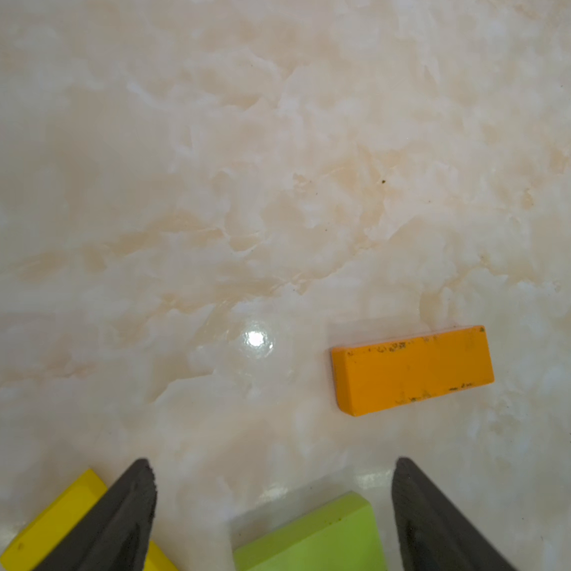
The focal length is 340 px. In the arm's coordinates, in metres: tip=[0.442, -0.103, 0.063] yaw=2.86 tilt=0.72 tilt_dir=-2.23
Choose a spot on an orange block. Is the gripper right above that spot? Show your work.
Orange block: at (413, 370)
Where the gripper would land: (237, 438)
Error right in the picture ≈ 0.082 m
Error up in the picture ≈ 0.027 m
Picture right, in the arm's axes = (cos(yaw), sin(yaw)) = (cos(2.86), sin(2.86)) = (-0.961, 0.278)
Picture up, in the arm's axes = (-sin(yaw), cos(yaw)) = (-0.278, -0.961)
Move = error right * picture right + error up * picture up = 0.082 * (-0.961, 0.278) + 0.027 * (-0.278, -0.961) = (-0.086, -0.003) m
Goal = tip + move = (0.442, -0.103) + (-0.086, -0.003) = (0.356, -0.106) m
Distance to move = sqrt((-0.086)^2 + (-0.003)^2) = 0.086 m
Lined up (within 0.02 m)? 0.086 >= 0.02, so no
